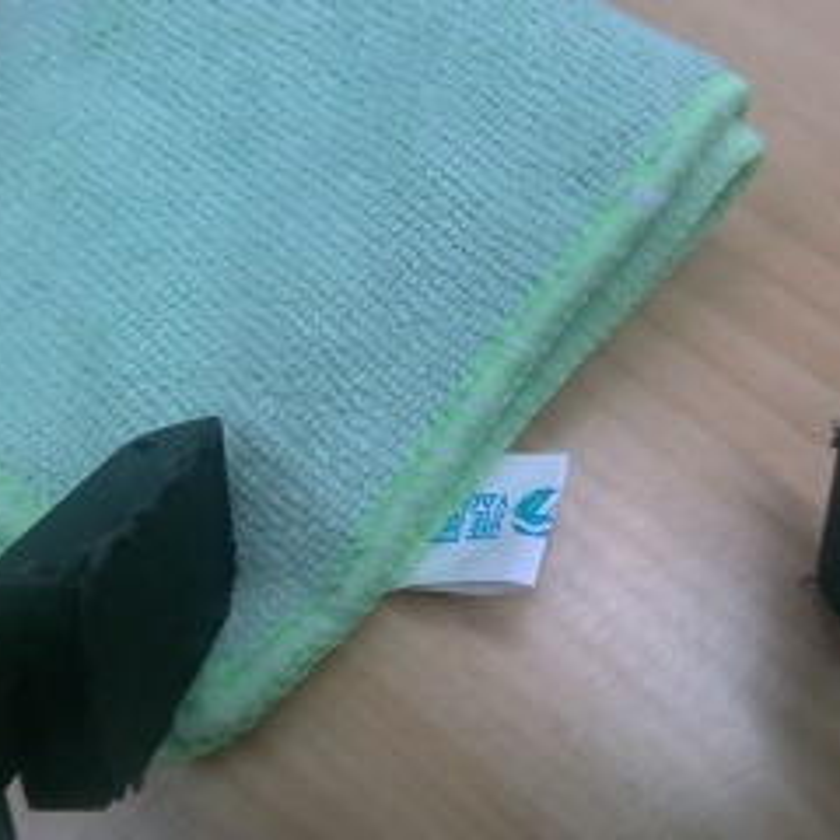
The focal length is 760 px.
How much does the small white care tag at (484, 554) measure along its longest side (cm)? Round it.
2 centimeters
